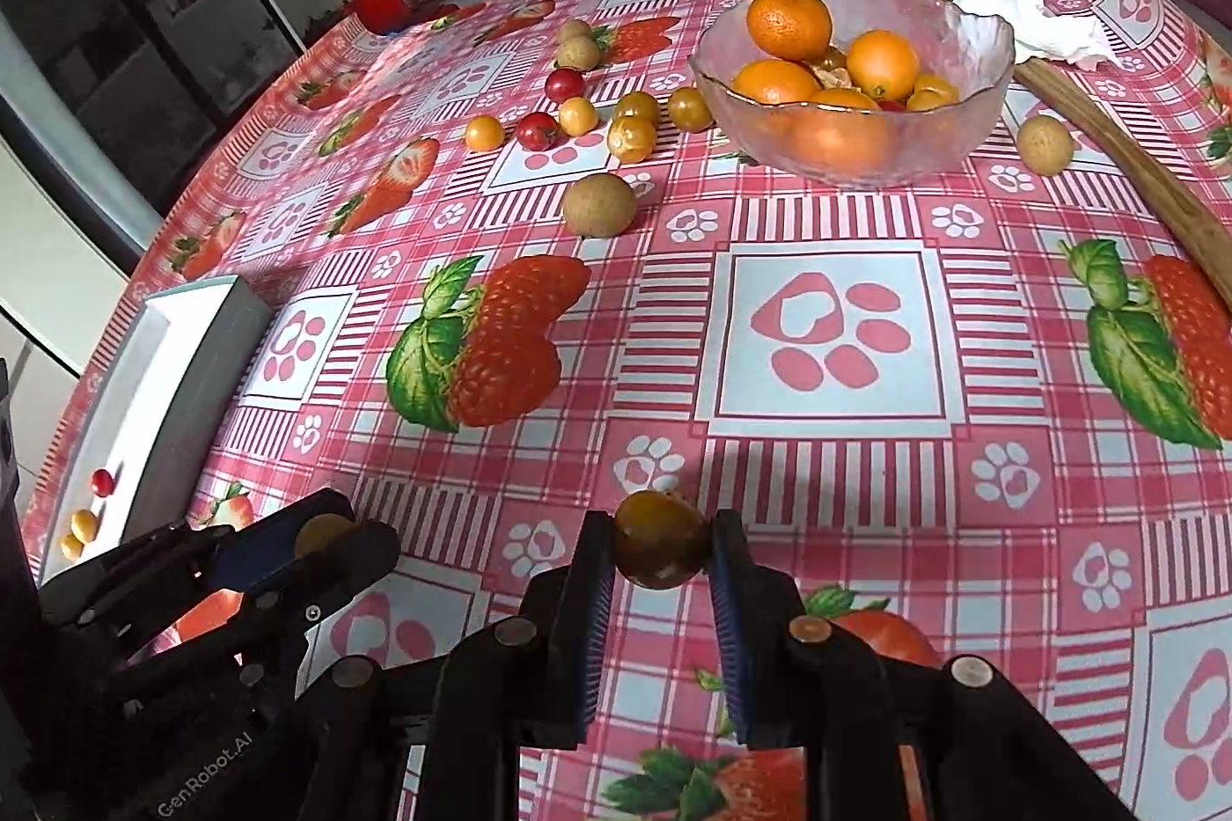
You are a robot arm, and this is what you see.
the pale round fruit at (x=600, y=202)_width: 2.7 cm
